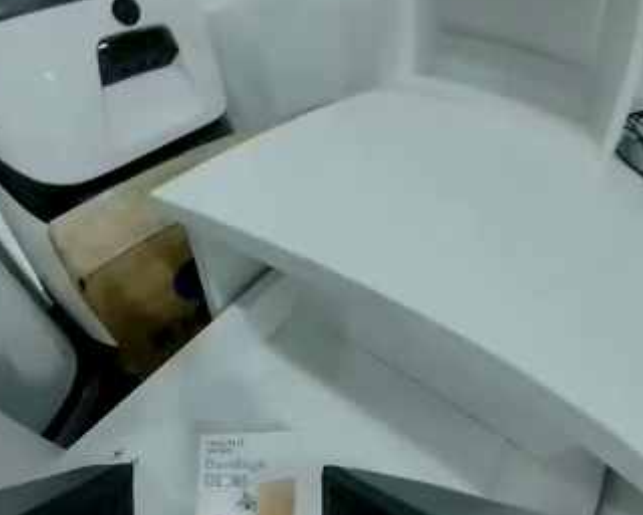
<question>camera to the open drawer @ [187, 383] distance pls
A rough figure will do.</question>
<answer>About 0.23 m</answer>
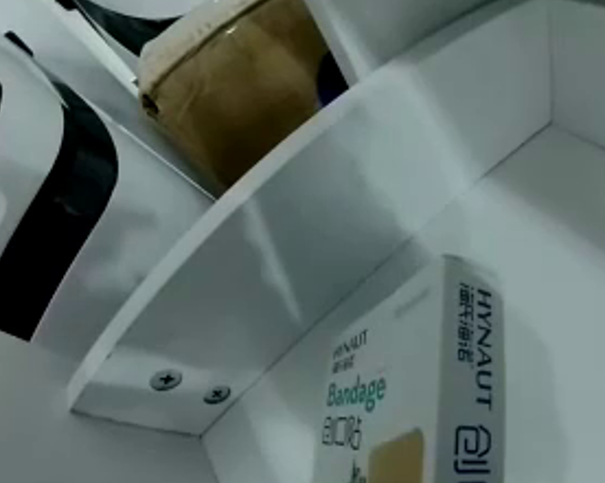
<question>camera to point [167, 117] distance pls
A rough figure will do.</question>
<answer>About 0.23 m</answer>
